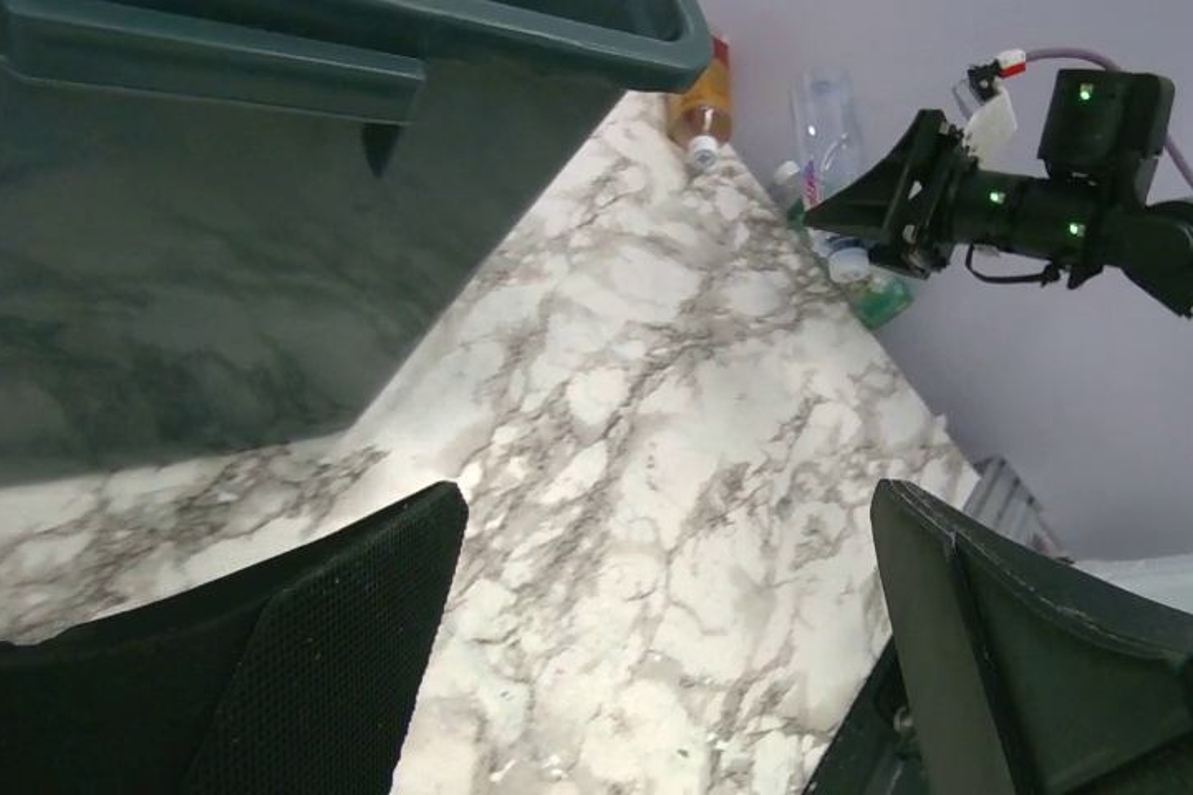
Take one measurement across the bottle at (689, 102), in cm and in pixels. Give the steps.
True size ≈ 6.9 cm
Endpoints: (666, 104), (729, 101)
Apparent size = √((729 − 666)² + (104 − 101)²) = 63 px
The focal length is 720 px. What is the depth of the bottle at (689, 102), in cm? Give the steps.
Depth = focal length × true size / apparent size = 720 × 6.9 / 63 = 78.9 cm
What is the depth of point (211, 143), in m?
0.18
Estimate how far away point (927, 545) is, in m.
0.12
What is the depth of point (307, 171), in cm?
20.3
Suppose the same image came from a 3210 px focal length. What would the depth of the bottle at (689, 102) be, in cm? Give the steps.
Depth = focal length × true size / apparent size = 3210 × 6.9 / 63 = 351.6 cm
